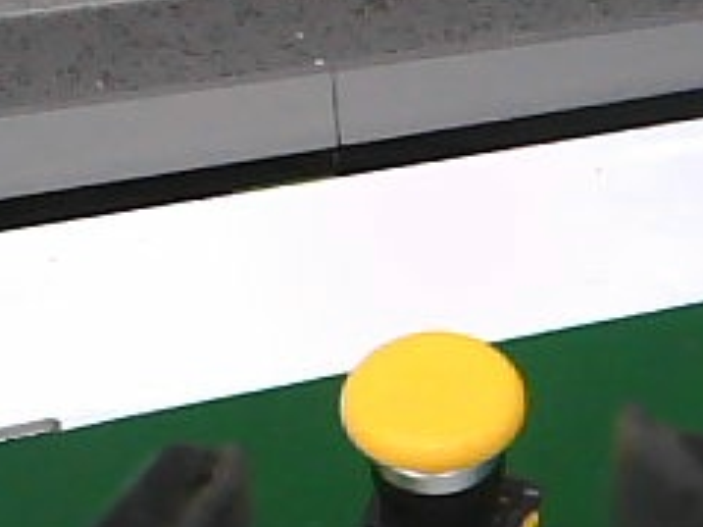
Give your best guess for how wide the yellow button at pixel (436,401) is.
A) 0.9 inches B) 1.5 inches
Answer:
B)
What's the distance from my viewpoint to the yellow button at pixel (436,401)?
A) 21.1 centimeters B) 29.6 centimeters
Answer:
B)
